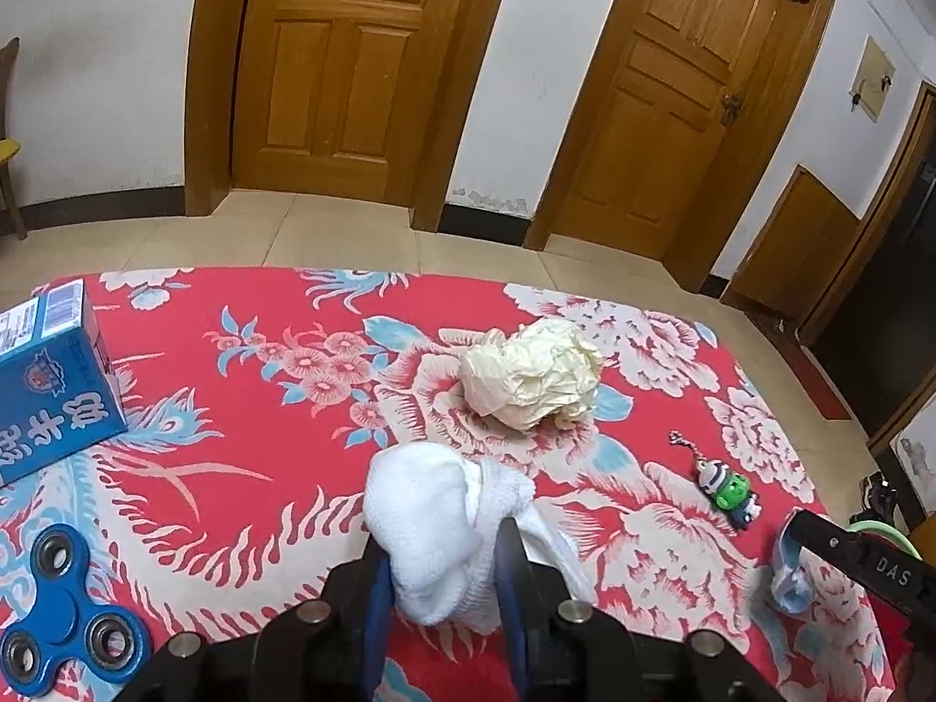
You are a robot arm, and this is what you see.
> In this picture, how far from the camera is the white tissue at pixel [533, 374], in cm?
18.8cm
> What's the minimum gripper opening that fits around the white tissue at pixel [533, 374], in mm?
43mm
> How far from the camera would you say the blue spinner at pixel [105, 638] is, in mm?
101mm
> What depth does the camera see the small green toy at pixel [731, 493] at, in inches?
8.1in
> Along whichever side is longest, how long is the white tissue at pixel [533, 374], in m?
0.068m
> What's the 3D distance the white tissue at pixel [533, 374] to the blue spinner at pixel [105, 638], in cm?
20.1cm
